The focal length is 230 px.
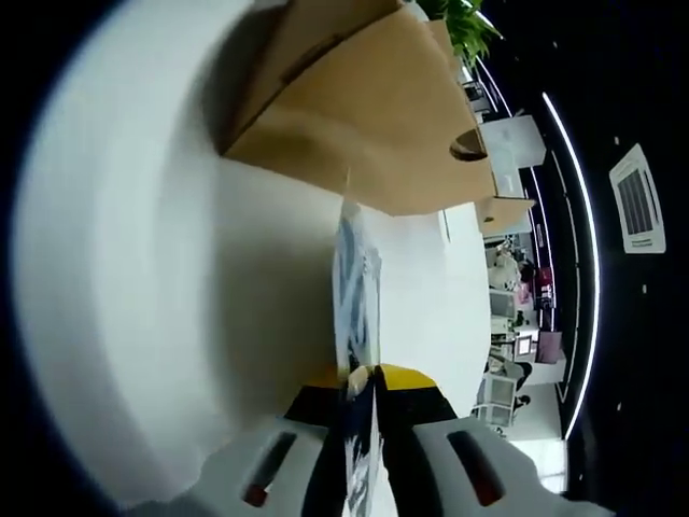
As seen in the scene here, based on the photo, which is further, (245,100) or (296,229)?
(296,229)

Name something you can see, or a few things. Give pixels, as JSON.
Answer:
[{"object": "white worktable", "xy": [162, 301]}, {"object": "potted plant", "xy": [451, 22]}]

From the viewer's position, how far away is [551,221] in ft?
11.82

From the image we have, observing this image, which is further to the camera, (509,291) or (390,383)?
(509,291)

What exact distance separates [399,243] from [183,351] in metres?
0.19

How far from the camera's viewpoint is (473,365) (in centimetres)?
47.8

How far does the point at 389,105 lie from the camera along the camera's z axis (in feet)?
0.21

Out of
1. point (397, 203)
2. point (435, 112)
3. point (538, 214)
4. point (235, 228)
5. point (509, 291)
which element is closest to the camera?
point (435, 112)

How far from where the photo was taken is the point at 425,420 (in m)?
0.06

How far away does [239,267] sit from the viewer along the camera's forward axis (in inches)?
3.47

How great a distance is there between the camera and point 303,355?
0.11m

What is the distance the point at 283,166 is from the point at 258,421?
0.408 ft

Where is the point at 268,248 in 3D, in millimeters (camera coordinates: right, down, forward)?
(-43, -7, 101)

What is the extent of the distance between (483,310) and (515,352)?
2.87m

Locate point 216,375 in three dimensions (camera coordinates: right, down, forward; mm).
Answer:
(-60, 47, 72)

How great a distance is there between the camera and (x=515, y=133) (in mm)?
3648

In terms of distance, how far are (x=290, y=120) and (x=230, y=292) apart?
0.234ft

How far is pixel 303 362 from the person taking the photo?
0.11 metres
